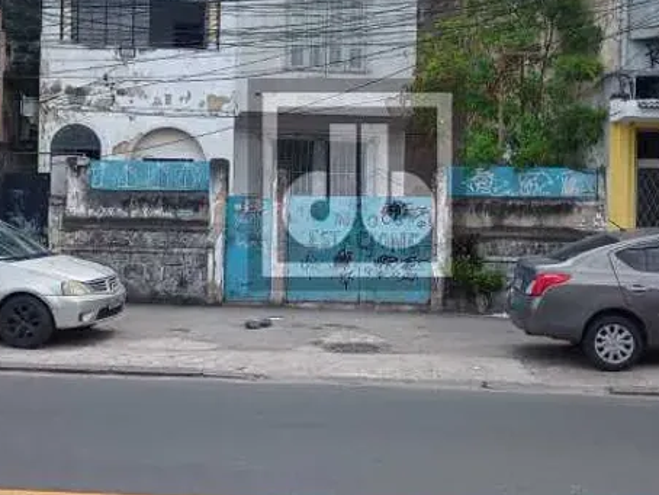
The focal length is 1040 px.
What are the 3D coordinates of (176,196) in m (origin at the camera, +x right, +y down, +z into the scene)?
(-2.29, -0.76, 15.55)

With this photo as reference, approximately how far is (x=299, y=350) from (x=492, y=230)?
468 cm

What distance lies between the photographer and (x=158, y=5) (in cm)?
2150

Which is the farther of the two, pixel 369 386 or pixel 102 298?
pixel 102 298

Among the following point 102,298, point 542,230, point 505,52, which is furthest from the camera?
point 505,52

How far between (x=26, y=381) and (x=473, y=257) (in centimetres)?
750

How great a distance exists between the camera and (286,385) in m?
10.3

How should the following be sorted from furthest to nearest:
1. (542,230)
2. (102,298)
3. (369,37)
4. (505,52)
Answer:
1. (369,37)
2. (505,52)
3. (542,230)
4. (102,298)

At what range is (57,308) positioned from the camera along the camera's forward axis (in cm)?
1183

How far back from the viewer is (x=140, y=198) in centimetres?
1559

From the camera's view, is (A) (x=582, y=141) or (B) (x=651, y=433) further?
(A) (x=582, y=141)

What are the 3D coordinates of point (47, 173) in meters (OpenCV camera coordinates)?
(-4.56, -1.20, 16.82)

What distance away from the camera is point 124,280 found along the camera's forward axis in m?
15.7

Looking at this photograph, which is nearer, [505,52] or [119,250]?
[119,250]

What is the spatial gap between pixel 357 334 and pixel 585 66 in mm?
6964

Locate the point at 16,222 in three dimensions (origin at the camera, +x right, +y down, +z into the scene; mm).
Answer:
(-4913, -395, 16409)

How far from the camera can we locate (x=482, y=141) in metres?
17.8

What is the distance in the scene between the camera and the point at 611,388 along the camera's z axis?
34.2 ft

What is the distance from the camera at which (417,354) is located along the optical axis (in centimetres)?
1205

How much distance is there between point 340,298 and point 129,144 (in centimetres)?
789

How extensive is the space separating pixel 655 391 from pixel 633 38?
783 centimetres

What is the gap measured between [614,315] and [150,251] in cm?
734

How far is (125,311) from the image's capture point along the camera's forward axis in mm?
14944
